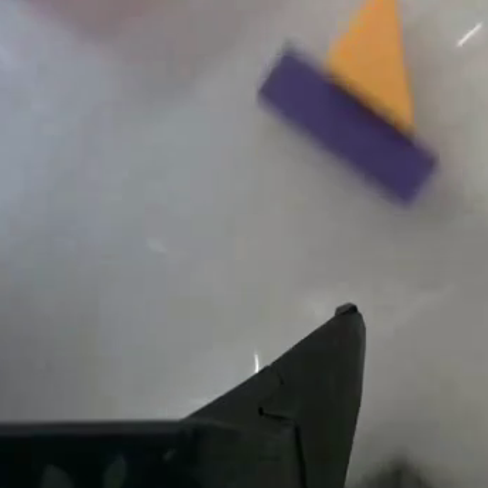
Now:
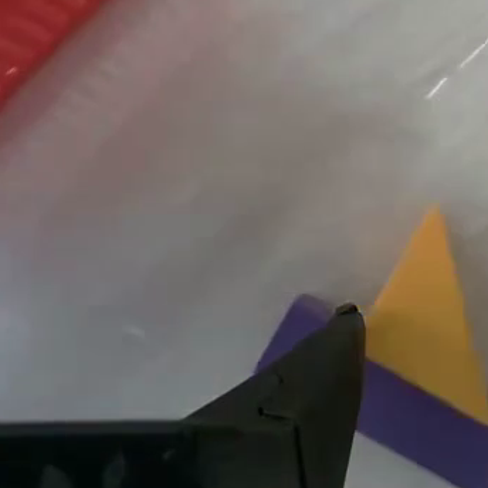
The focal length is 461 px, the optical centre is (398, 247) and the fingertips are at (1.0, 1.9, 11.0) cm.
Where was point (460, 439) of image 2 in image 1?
[390, 152]
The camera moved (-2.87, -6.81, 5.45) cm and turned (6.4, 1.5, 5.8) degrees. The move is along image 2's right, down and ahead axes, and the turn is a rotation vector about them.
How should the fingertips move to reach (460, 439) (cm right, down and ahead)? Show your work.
Match in image 1: (390, 152)
Lens distortion: small
With the camera's turn undone = (390, 152) rotated by (-6.4, -1.5, -5.8) degrees = (371, 206)
Disparity in y = 206 − 439 = -233 px
Pixels from centre = 206 − 247 = -41 px
Depth = (focal length × move down − pixels from centre × move ahead) ÷ disparity = (461 × (-6.81) − (-41) × 5.45) ÷ (-233) = (-3139.41 − (-223.45)) ÷ (-233) = -2915.96 ÷ (-233) = 12.5 cm
Right of the camera = (x − centre x) × depth ÷ focal length = (460 − 398) × 12.5 ÷ 461 = 1.7 cm
Down from the camera = (y − centre y) × depth ÷ focal length = (439 − 247) × 12.5 ÷ 461 = 5.2 cm
From the fingertips = (right, down, depth) − fingertips = (1.7, 5.2, 12.5) − (1.0, 1.9, 11.0) = (0.7, 3.3, 1.5) cm
If I closed now, would that point be between the fingertips? no
